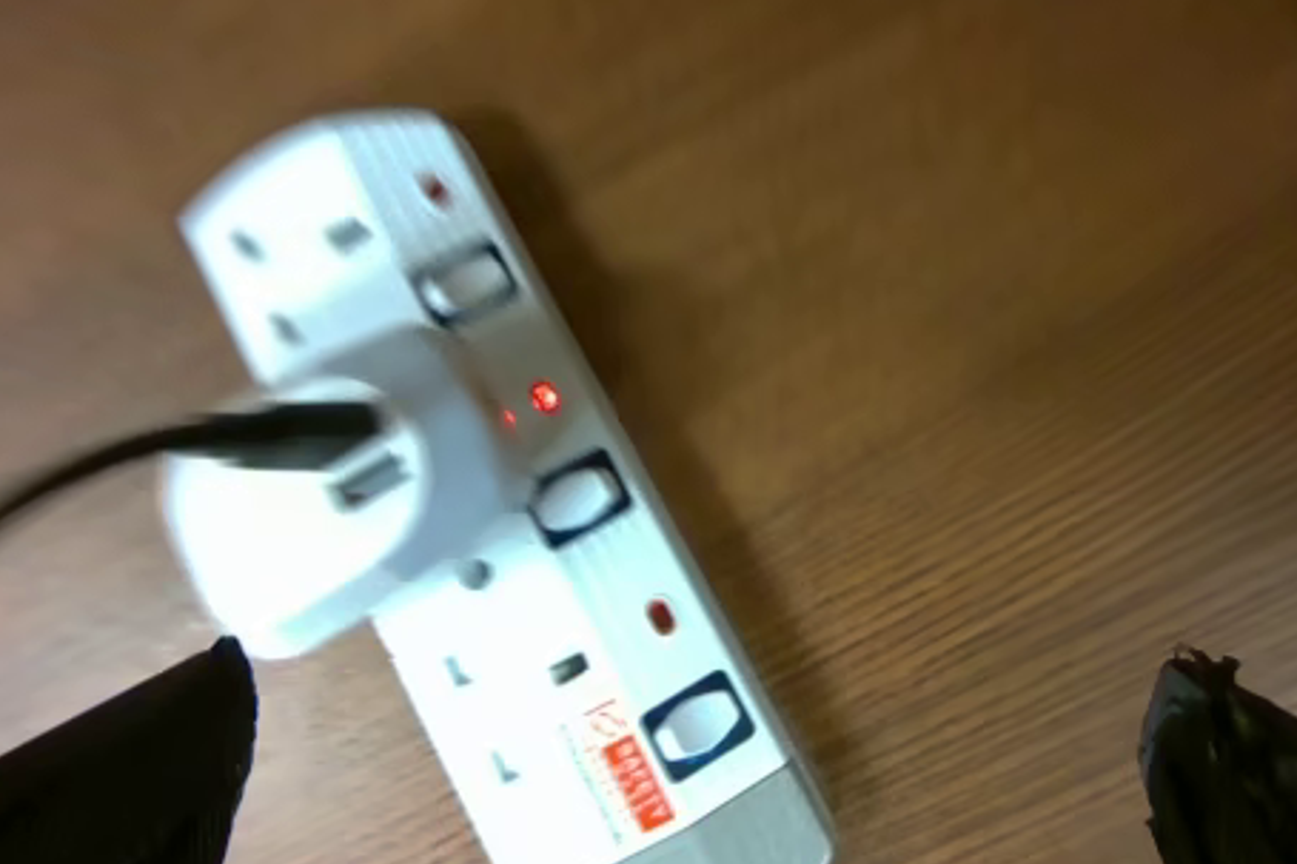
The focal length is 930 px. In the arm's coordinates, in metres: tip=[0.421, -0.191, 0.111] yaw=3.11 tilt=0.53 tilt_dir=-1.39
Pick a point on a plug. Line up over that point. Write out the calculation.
Plug: pixel (314, 531)
Where the gripper would land: (765, 558)
Gap right in the picture ~ -0.080 m
Gap up in the picture ~ 0.009 m
Picture right, in the arm's axes = (cos(yaw), sin(yaw)) = (cos(3.11), sin(3.11)) = (-1.000, 0.032)
Picture up, in the arm's axes = (-sin(yaw), cos(yaw)) = (-0.032, -1.000)
Move = gap right * picture right + gap up * picture up = -0.080 * (-1.000, 0.032) + 0.009 * (-0.032, -1.000) = (0.080, -0.012) m
Goal = tip + move = (0.421, -0.191) + (0.080, -0.012) = (0.501, -0.203) m
Length of the move = sqrt(0.080**2 + (-0.012)**2) = 0.081 m
Lined up before moving (within 0.02 m)? 0.081 >= 0.02, so no
